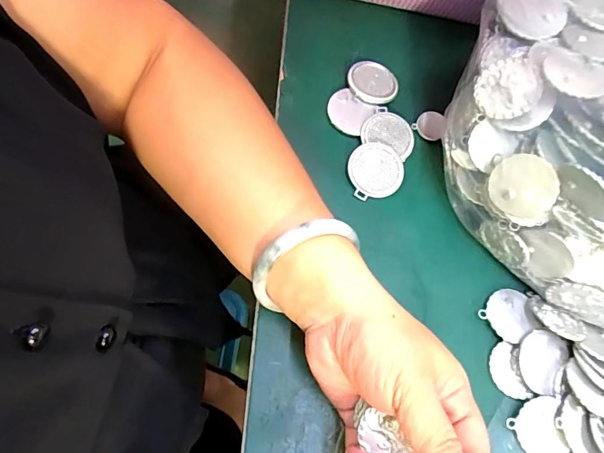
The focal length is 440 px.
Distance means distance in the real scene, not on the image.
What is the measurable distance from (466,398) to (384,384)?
5.6 centimetres

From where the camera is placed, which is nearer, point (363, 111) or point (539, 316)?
point (539, 316)

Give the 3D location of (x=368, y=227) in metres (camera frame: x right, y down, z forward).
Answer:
(0.047, 0.001, 0.314)

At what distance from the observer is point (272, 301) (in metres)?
0.26

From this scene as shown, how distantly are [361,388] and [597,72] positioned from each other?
223 millimetres

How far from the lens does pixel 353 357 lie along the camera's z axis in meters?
0.22

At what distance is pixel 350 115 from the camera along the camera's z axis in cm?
33.5

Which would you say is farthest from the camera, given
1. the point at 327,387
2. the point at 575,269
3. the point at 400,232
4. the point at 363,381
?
the point at 400,232

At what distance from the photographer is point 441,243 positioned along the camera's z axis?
0.32m

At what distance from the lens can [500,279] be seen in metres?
0.31

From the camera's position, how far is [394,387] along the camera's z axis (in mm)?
207

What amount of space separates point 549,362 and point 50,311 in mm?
291

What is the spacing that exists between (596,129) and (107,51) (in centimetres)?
27.2

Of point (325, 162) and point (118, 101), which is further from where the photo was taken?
point (325, 162)

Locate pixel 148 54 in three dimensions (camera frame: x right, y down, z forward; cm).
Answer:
(-9.1, -10.3, 26.3)

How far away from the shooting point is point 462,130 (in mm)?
288

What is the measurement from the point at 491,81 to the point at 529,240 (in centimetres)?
10.1

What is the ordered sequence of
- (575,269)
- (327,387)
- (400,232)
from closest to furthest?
(327,387) < (575,269) < (400,232)

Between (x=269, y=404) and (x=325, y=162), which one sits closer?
(x=269, y=404)

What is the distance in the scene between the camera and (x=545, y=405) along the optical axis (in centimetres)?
27.8

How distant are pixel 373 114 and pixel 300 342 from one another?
177 mm

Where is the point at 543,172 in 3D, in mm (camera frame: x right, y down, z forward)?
(137, -30, 252)

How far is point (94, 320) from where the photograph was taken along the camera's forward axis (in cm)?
19.9
